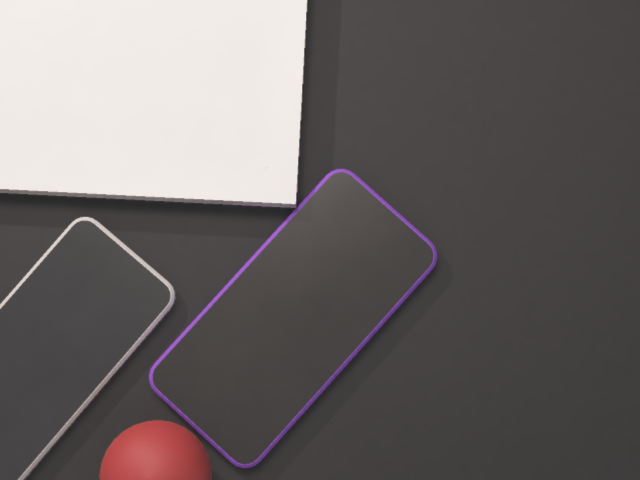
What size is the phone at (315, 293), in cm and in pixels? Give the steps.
Actual size ≈ 15.8 cm
Endpoints: (193, 427), (393, 209)
Size in pixels = sqrt((393 - 193)^2 + (427 - 209)^2) = 296 px
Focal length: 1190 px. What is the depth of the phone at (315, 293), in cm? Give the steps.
Depth = focal length * actual size / size in pixels = 1190 * 15.8 / 296 = 63.5 cm
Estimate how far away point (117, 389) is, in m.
0.640
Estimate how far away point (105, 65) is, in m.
0.658
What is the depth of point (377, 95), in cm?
65.8
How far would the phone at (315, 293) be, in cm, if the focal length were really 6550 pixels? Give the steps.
Depth = focal length * actual size / size in pixels = 6550 * 15.8 / 296 = 349.6 cm
